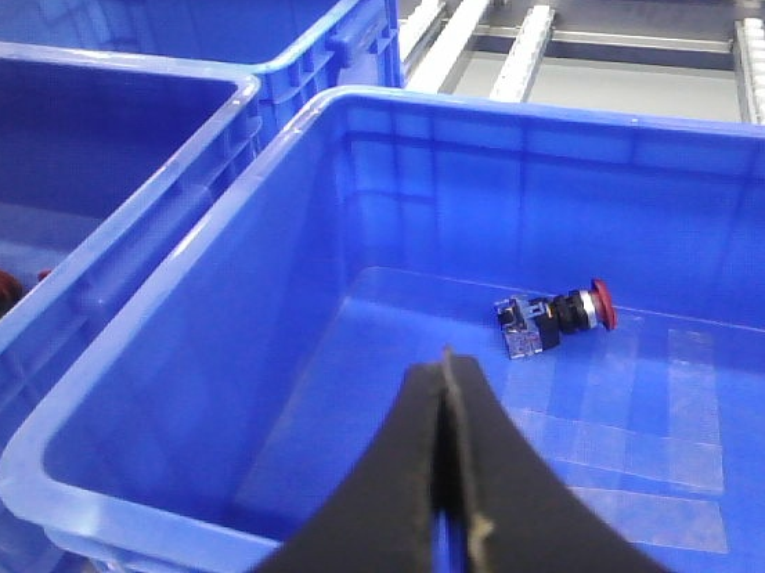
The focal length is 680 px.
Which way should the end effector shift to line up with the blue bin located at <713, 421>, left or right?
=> right
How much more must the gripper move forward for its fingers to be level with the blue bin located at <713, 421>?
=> 27.1 centimeters
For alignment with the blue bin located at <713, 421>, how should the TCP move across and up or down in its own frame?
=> right by 17.6 centimeters; down by 20.1 centimeters
